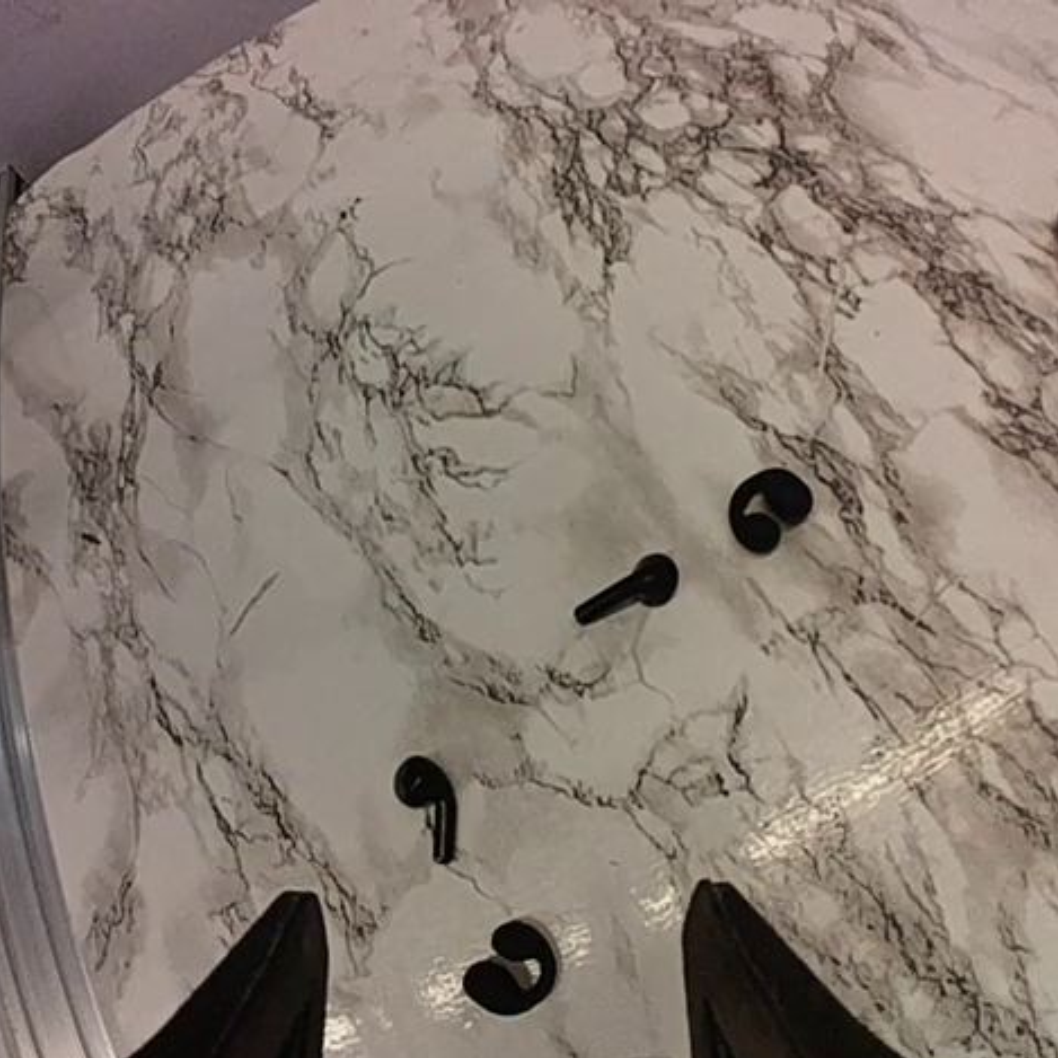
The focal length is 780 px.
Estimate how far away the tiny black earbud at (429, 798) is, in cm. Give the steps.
Physical size ≈ 2.7 cm
Endpoints: (407, 761), (455, 840)
Size in the image = √((455 − 407)² + (840 − 761)²) = 92 px
Distance = focal length × physical size ÷ size in the image = 780 × 2.7 ÷ 92 = 22.9 cm
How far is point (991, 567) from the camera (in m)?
0.204
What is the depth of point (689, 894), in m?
0.195
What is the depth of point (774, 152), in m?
0.285
